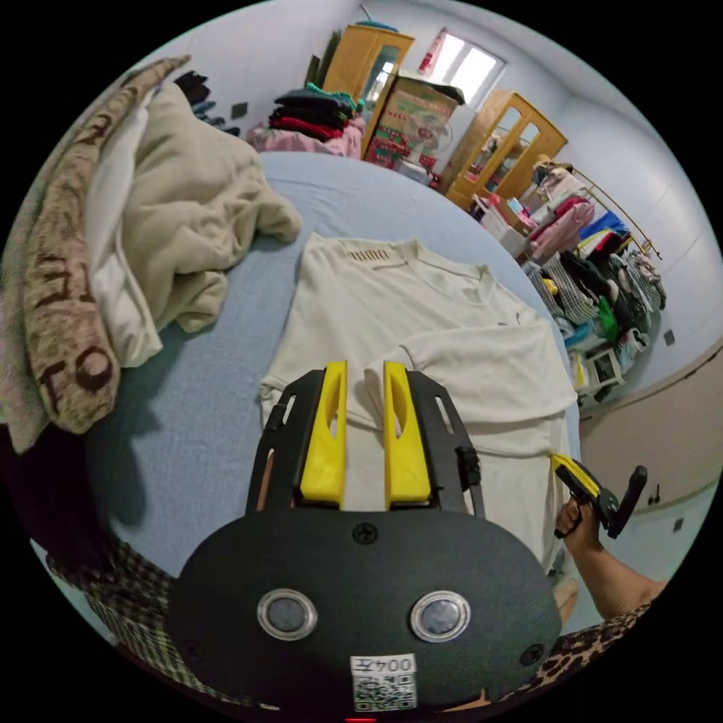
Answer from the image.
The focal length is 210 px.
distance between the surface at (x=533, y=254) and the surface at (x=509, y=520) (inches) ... 95.3
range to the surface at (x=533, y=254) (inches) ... 61.3
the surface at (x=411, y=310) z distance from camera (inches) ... 12.4
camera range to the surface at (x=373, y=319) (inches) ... 11.4
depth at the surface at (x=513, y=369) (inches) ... 13.5
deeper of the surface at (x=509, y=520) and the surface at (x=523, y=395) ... surface at (x=523, y=395)
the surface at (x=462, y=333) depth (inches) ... 13.0
